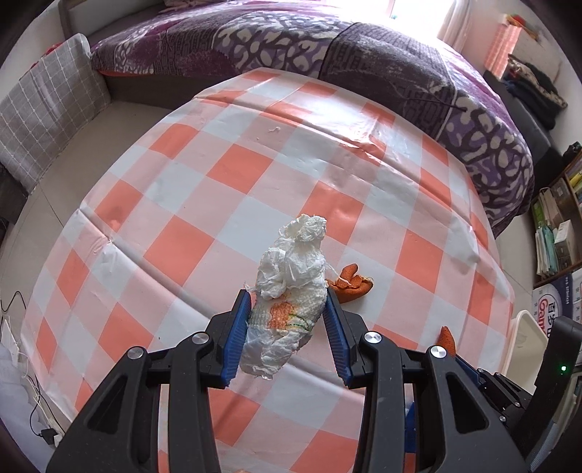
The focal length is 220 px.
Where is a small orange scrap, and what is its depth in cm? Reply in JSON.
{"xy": [350, 286], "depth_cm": 17.5}
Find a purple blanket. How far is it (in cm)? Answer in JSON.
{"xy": [423, 81], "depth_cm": 27.8}
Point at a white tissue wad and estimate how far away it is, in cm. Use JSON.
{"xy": [291, 286], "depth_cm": 10.2}
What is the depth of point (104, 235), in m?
0.195
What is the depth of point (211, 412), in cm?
14.3
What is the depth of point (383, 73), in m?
0.299
